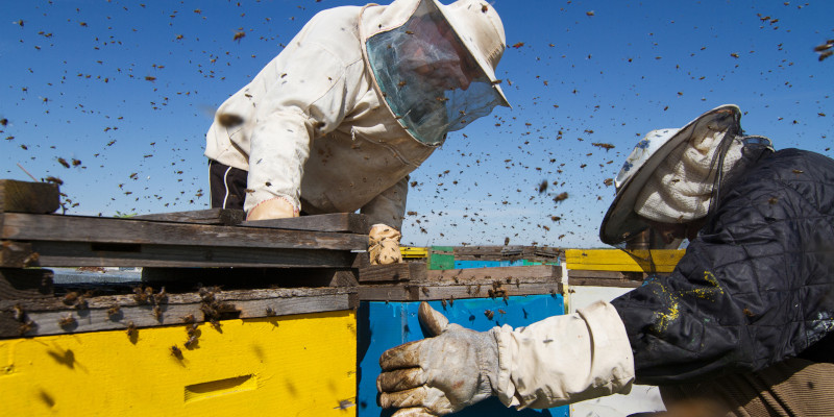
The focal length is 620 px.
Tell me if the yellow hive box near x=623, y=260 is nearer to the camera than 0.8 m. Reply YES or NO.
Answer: NO.
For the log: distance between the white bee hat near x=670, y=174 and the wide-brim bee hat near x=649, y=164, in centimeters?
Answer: 6.2 cm.
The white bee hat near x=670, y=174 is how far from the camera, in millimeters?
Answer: 1233 mm.
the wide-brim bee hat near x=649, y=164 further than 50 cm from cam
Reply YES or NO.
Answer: YES.
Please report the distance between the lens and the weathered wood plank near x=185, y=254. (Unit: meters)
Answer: 0.761 m.
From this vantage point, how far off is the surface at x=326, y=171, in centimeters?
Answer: 143.6 cm.
